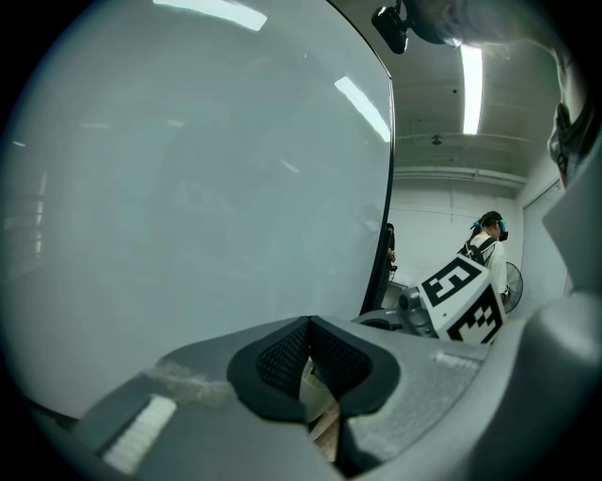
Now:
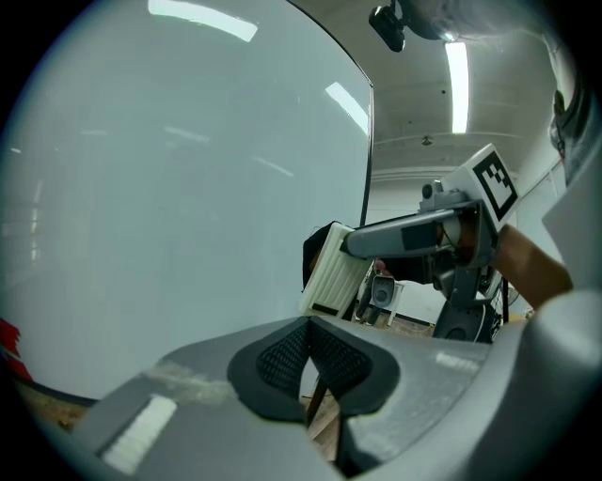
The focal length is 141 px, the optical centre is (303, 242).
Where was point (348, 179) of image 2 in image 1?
[373, 174]
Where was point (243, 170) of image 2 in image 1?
[255, 150]
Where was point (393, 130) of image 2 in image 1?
[402, 127]
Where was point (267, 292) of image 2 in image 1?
[282, 311]
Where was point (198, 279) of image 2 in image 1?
[193, 301]
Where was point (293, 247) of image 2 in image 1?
[314, 254]
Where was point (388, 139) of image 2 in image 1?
[397, 137]
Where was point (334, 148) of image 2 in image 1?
[360, 137]
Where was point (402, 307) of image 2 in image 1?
hidden
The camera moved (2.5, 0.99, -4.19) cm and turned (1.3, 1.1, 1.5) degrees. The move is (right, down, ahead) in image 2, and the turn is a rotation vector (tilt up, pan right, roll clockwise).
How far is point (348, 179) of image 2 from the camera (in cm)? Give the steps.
In image 1: (373, 174)
Lens distortion: too large to triangulate
Depth ≈ 27.4 cm
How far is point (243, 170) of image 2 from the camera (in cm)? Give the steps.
In image 1: (255, 150)
Lens distortion: too large to triangulate
Depth ≈ 14.0 cm
